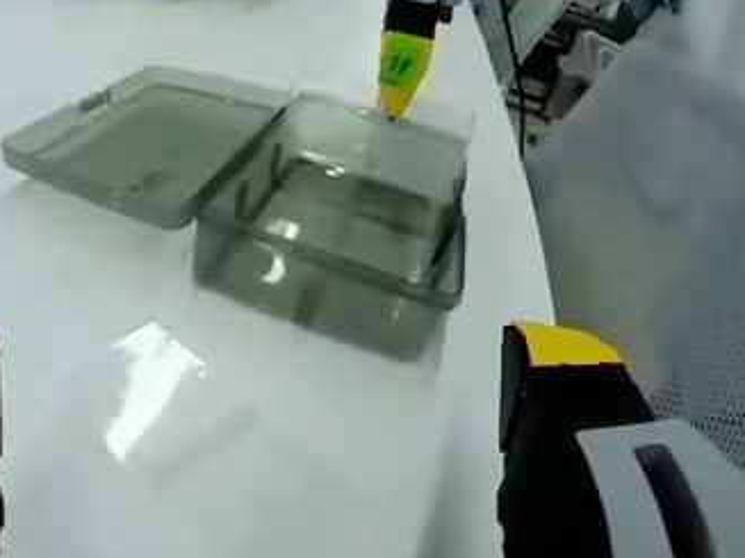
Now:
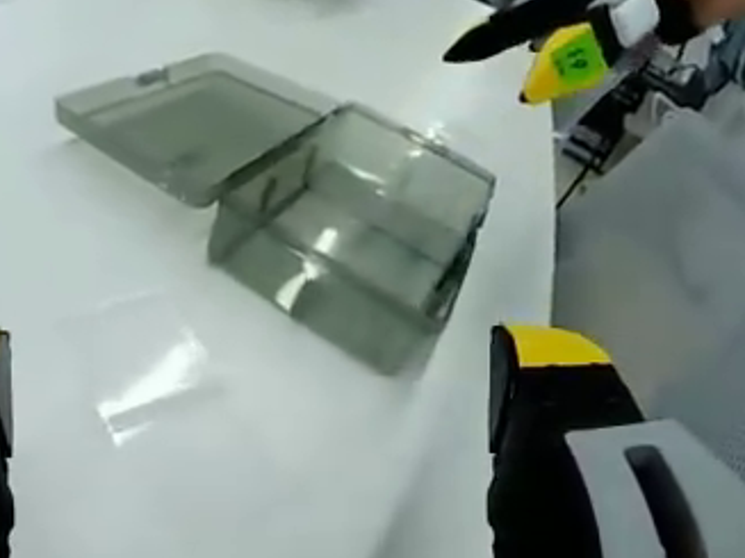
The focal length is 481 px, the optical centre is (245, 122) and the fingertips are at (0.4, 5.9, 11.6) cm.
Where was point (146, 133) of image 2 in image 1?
[102, 160]
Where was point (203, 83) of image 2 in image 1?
[147, 97]
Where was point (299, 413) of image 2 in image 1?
[328, 421]
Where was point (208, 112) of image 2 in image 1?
[161, 127]
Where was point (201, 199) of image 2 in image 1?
[176, 219]
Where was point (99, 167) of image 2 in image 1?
[58, 204]
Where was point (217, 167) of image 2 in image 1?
[186, 183]
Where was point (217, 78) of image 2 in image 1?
[159, 90]
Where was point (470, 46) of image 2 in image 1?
[397, 16]
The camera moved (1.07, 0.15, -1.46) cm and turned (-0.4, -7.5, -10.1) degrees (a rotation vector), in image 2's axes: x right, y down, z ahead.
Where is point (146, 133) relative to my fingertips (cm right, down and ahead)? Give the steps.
In image 1: (102, 160)
Lens distortion: too large to triangulate
Estimated depth ≈ 27.1 cm
Right of the camera = (x - centre x) × depth / focal length = (146 - 245) × 27.1 / 481 = -5.6 cm
Down from the camera = (y - centre y) × depth / focal length = (133 - 122) × 27.1 / 481 = 0.6 cm
Offset = (right, down, depth) - fingertips = (-5.6, 0.6, 27.1) - (0.4, 5.9, 11.6) = (-6.0, -5.3, 15.5) cm
Would the fingertips close on that exact spot? no
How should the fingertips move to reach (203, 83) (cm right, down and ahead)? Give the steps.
In image 1: (147, 97)
Lens distortion: too large to triangulate
Estimated depth ≈ 35.1 cm
Right of the camera = (x - centre x) × depth / focal length = (203 - 245) × 35.1 / 481 = -3.1 cm
Down from the camera = (y - centre y) × depth / focal length = (83 - 122) × 35.1 / 481 = -2.8 cm
Offset = (right, down, depth) - fingertips = (-3.1, -2.8, 35.1) - (0.4, 5.9, 11.6) = (-3.5, -8.7, 23.5) cm
Would the fingertips close on that exact spot? no
